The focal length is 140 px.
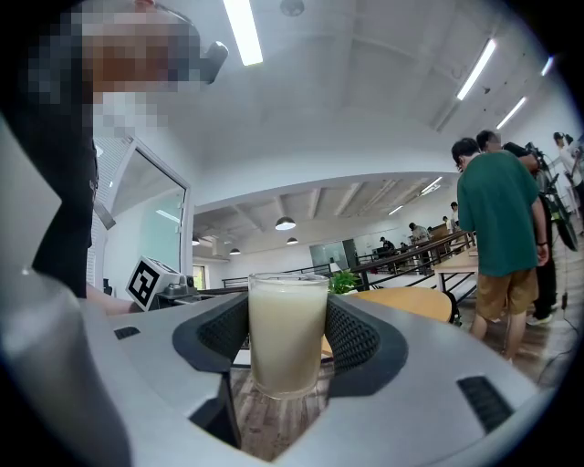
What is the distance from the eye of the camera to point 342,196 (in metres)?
5.188

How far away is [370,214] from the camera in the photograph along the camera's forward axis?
6433 millimetres

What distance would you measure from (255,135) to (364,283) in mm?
2702

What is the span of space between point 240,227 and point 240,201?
14.138ft

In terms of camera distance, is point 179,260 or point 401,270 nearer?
point 179,260

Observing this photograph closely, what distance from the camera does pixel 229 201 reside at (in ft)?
5.975

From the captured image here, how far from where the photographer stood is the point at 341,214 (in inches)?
254.01

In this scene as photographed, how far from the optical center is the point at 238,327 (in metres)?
0.077

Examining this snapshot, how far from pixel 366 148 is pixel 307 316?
2.531m

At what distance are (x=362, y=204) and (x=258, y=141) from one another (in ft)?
17.763

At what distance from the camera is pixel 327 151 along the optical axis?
1845mm

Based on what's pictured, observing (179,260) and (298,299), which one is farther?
(179,260)

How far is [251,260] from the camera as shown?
653.7 centimetres

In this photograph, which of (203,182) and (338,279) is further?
(203,182)

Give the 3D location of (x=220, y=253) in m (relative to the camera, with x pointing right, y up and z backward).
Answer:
(-2.537, -0.853, -4.703)

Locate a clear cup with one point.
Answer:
(286, 332)

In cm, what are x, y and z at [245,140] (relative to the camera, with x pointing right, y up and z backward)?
(-74.4, 149.0, -200.9)

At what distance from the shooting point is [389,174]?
1.732 m
